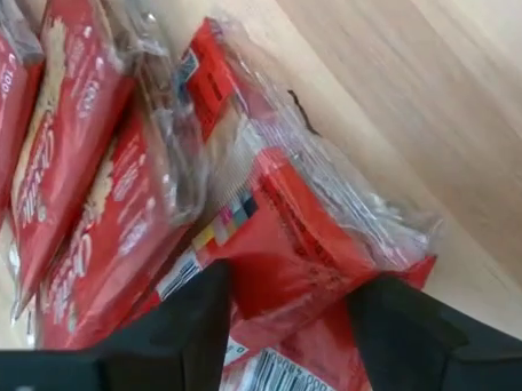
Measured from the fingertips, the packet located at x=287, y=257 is 1.4 centimeters away.
